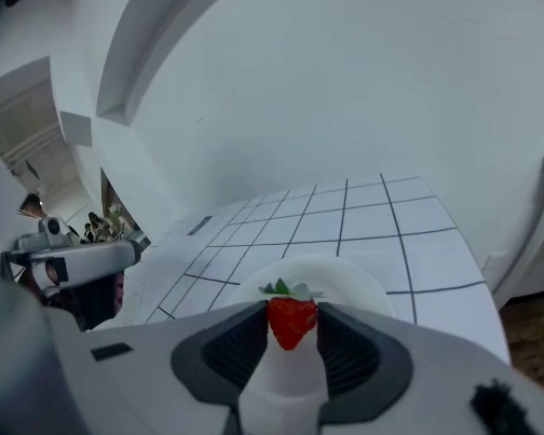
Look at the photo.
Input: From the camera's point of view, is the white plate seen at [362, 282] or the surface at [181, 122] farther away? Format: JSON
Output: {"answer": "surface at [181, 122]"}
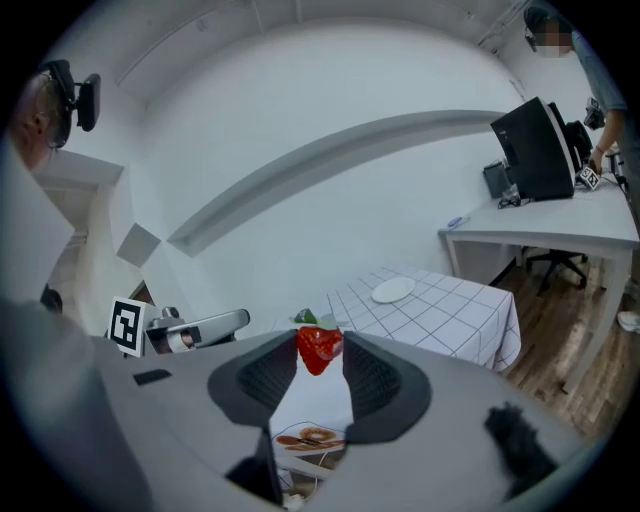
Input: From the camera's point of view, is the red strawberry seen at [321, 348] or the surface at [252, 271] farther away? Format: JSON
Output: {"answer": "surface at [252, 271]"}
